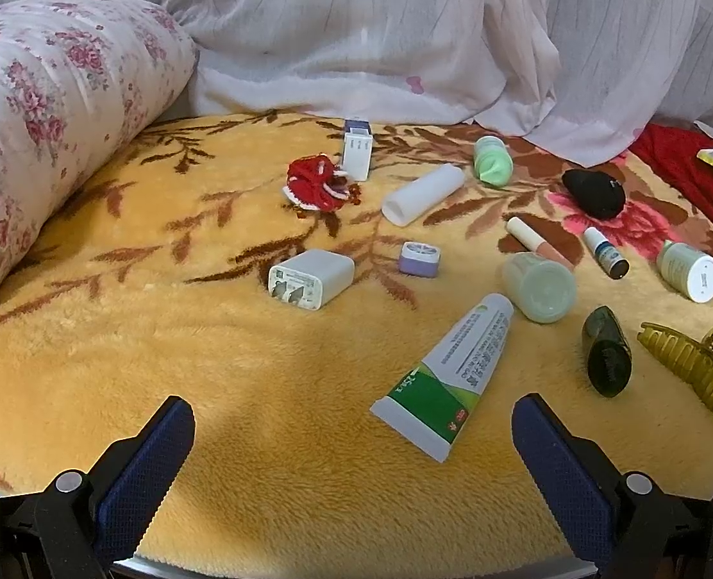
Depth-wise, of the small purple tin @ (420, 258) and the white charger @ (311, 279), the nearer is the white charger.
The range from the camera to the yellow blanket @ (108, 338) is 206 mm.
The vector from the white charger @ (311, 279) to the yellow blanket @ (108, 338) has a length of 134 mm.
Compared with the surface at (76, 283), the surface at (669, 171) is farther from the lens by 267 mm.
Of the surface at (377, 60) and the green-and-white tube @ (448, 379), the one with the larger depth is the surface at (377, 60).
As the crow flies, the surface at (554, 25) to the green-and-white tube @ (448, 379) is 675 mm.
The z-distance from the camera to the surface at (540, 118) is 580 mm.
